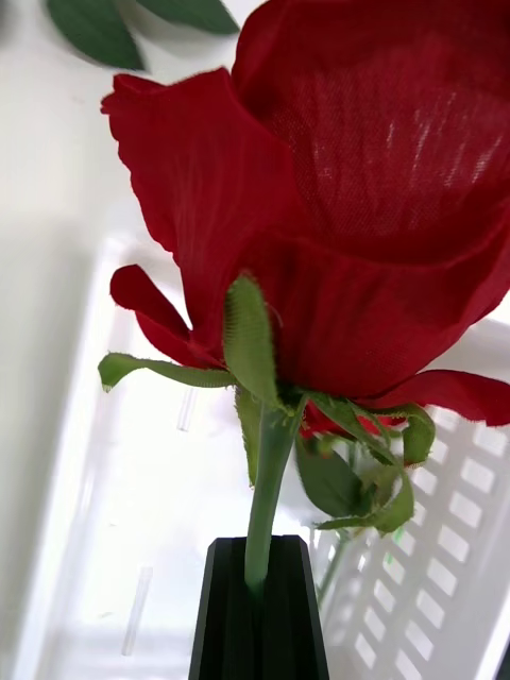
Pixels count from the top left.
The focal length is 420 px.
Could you estimate how much farther the spot at pixel (217,475) is from the camera than the spot at pixel (81,40)? Use a full sentence.
Answer:
The extra depth of the spot at pixel (217,475) over the spot at pixel (81,40) is 0.066 metres.
Could you estimate how far the spot at pixel (232,457) is from the camera? Use a full sentence.
Answer:
The spot at pixel (232,457) lies at roughly 0.290 metres from the camera.
Tell me how far into the scene the spot at pixel (202,58) sits, measured from the camera. Use a full sentence.
Answer:
The camera is separated from the spot at pixel (202,58) by 0.243 metres.
